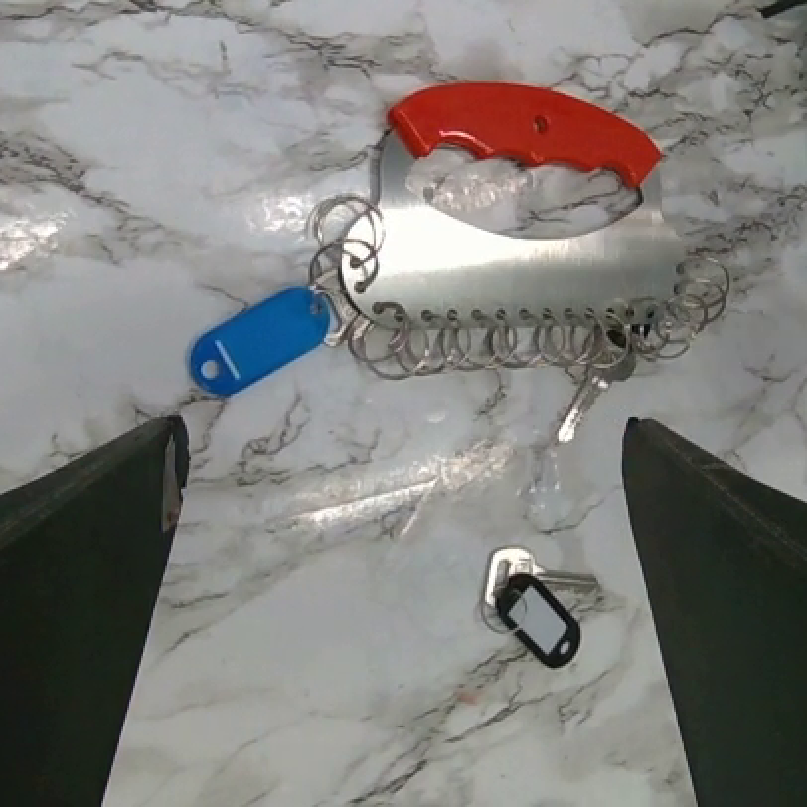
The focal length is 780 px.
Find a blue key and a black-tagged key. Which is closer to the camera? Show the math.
Blue key: at (277, 330), depth ≈ 25.6 cm
Black-tagged key: at (529, 609), depth ≈ 30.4 cm
Comparison: 25.6 < 30.4
Closer to the camera: blue key
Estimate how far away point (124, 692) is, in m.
0.120
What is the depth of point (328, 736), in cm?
27.5
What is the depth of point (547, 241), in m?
0.303
